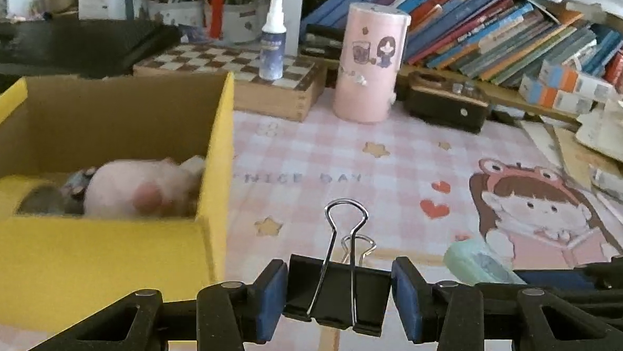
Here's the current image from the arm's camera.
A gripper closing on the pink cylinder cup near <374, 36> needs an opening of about 3.2 inches.
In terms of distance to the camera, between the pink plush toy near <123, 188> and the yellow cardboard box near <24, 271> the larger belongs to the pink plush toy.
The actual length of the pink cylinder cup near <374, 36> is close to 6.5 inches.
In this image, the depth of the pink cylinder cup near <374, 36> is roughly 19.3 inches.
